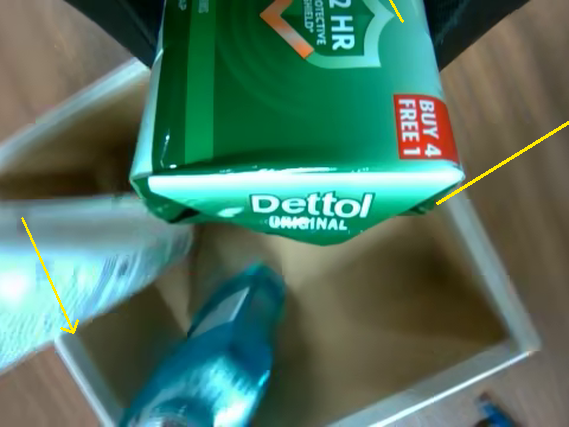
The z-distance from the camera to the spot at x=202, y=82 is 61 mm.
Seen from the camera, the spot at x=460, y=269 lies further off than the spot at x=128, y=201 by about 42 mm.
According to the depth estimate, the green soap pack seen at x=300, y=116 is 59 mm from the camera.
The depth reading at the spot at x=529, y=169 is 252 mm.
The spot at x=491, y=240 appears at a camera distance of 258 mm.
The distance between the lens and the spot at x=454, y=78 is 250 mm.
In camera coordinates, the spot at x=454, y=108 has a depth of 252 mm.
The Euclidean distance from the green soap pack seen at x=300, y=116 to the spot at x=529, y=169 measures 250 mm.
